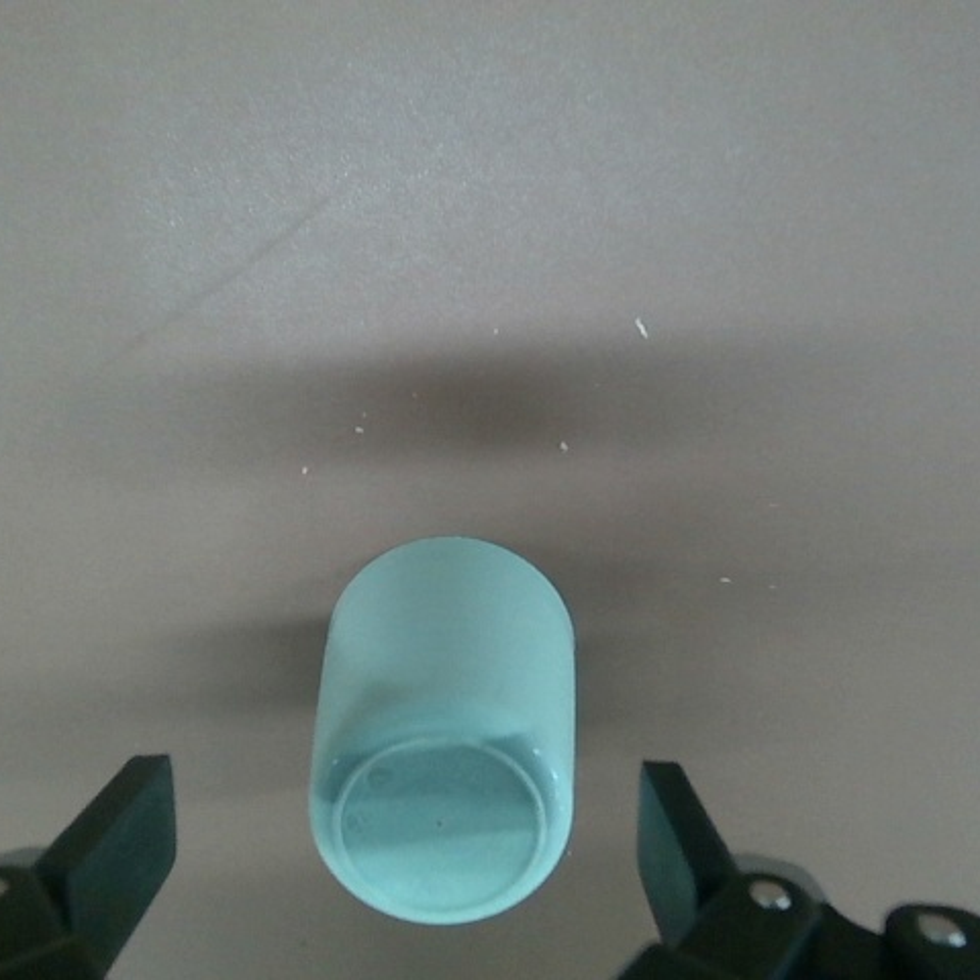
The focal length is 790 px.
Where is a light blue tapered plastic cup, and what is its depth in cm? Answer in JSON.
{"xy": [446, 715], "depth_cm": 16.1}
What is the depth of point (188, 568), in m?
0.24
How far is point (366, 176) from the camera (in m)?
0.21
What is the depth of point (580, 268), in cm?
21.5
